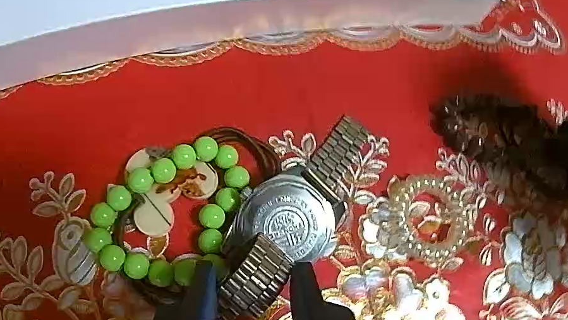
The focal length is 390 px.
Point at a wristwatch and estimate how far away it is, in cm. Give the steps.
Pixel: (286, 221)
Opposite edges: (260, 184), (324, 256)
Size in pixels = sqrt((324 - 260)^2 + (256 - 184)^2) = 96 px
Real size: about 3.6 cm
Distance from the camera = focal length * real size / size in pixels = 390 * 3.6 / 96 = 14.6 cm
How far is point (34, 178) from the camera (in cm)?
14.5
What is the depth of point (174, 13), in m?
0.150
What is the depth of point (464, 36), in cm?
21.9
